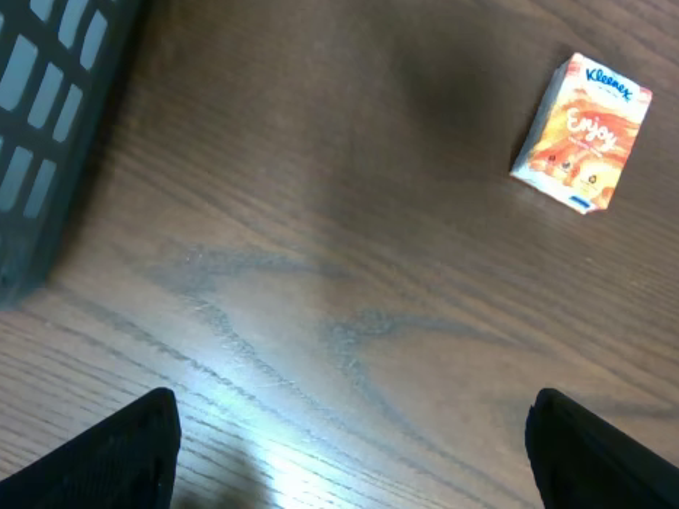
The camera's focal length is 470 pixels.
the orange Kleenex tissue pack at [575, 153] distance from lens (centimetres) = 24.9
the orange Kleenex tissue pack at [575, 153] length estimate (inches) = 3.0
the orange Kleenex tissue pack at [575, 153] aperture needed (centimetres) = 5.2
